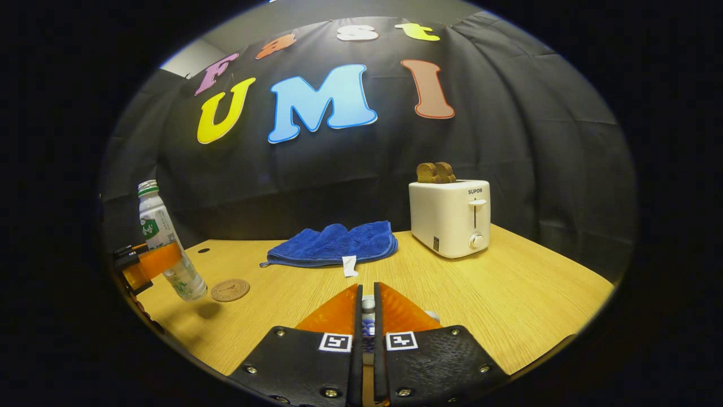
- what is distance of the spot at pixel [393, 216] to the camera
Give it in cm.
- 53.8 cm.
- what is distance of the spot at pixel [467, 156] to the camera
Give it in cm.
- 50.7 cm.
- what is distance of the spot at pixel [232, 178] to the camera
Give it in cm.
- 51.0 cm.
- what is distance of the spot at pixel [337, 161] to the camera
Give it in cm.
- 50.5 cm.
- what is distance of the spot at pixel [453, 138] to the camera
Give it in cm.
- 49.9 cm.
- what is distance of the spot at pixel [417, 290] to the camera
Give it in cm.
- 22.7 cm.
